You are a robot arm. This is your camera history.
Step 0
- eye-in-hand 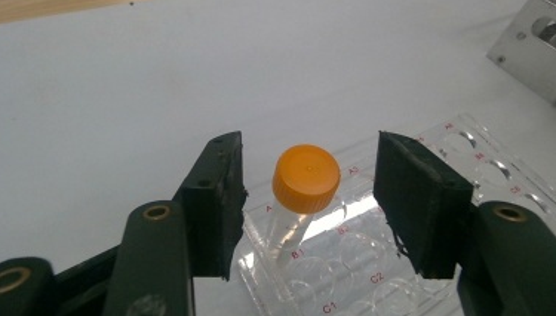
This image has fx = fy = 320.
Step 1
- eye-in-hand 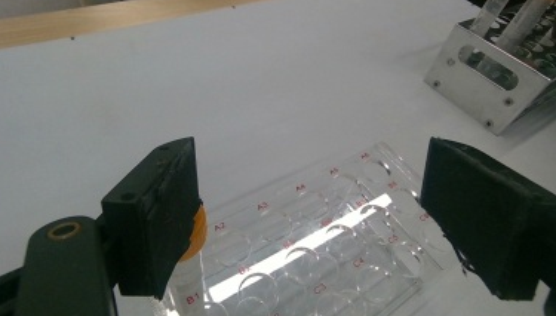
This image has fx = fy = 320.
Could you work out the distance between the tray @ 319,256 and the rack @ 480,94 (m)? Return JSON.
{"estimate_m": 0.251}

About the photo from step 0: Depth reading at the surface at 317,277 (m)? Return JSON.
{"estimate_m": 0.135}

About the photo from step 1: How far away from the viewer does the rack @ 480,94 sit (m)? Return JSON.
{"estimate_m": 0.331}

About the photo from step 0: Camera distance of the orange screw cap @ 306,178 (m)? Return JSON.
{"estimate_m": 0.101}

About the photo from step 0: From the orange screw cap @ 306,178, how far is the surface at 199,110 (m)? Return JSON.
{"estimate_m": 0.192}

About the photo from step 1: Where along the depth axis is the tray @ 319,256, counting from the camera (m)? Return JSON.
{"estimate_m": 0.221}

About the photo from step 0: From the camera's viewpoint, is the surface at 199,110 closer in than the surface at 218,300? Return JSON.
{"estimate": false}

